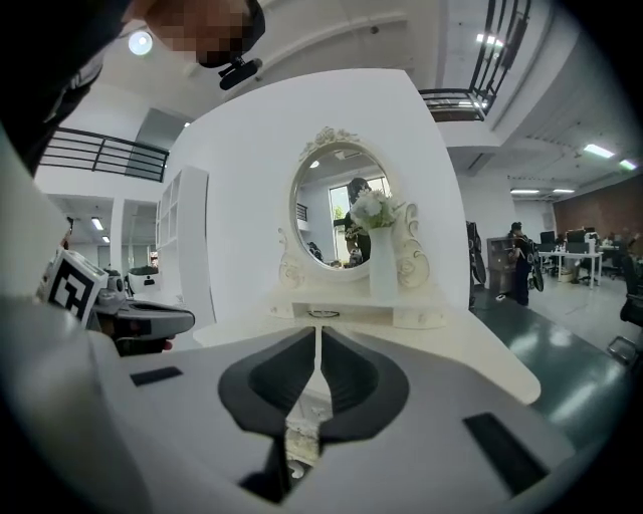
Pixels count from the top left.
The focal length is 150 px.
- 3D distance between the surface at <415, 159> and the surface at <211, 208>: 134.5cm.
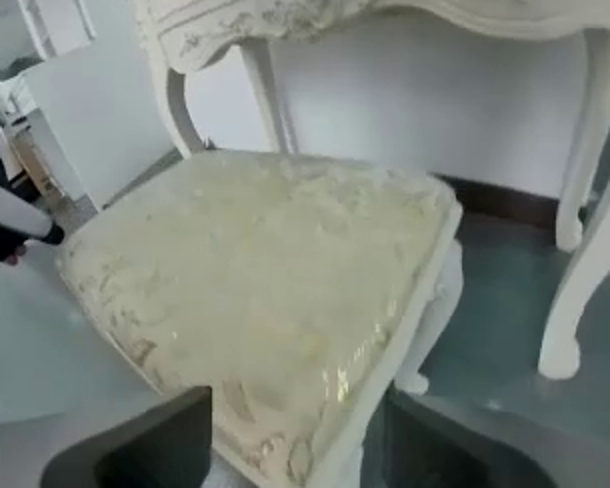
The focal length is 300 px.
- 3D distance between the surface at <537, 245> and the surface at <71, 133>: 165.6cm.
